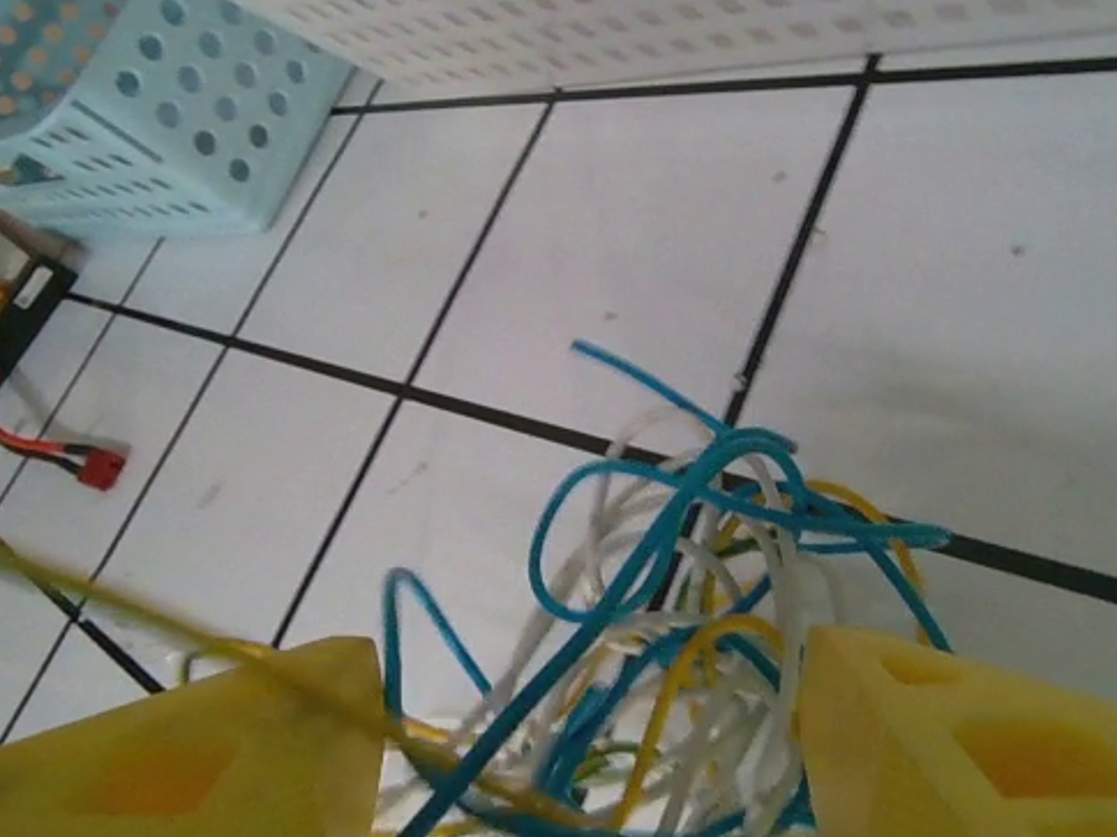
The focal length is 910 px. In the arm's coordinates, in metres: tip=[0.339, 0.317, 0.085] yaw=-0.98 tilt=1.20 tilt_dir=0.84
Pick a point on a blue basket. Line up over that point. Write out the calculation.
Blue basket: at (144, 107)
Where the gripper would land: (839, 803)
Error right in the picture ~ -0.164 m
Error up in the picture ~ 0.213 m
Picture right, in the arm's axes = (cos(yaw), sin(yaw)) = (cos(-0.98), sin(-0.98)) = (0.557, -0.830)
Picture up, in the arm's axes = (-sin(yaw), cos(yaw)) = (0.830, 0.557)
Move = error right * picture right + error up * picture up = -0.164 * (0.557, -0.830) + 0.213 * (0.830, 0.557) = (0.085, 0.255) m
Target = tip + move = (0.339, 0.317) + (0.085, 0.255) = (0.424, 0.572) m
Length of the move = sqrt(0.085**2 + 0.255**2) = 0.269 m
Lined up to begin with (within 0.02 m)? 0.269 >= 0.02, so no
